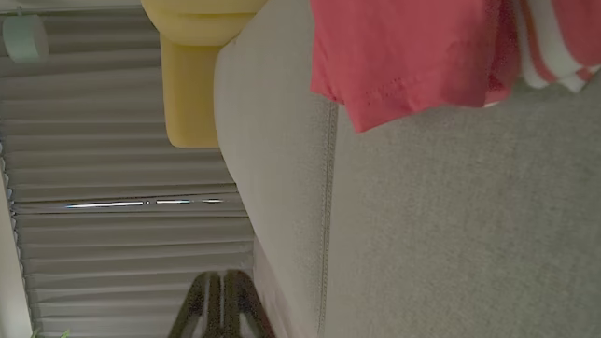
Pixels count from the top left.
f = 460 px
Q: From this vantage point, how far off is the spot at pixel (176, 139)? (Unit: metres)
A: Around 2.839 metres.
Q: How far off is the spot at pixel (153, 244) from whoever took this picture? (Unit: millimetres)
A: 3770 millimetres from the camera.
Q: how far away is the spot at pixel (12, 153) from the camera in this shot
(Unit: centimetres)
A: Roughly 338.9 centimetres from the viewpoint.
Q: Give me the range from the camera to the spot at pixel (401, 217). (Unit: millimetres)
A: It's roughly 258 millimetres from the lens.
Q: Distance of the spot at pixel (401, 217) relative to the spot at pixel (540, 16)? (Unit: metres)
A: ~0.132 metres
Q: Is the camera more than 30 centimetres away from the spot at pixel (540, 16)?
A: no
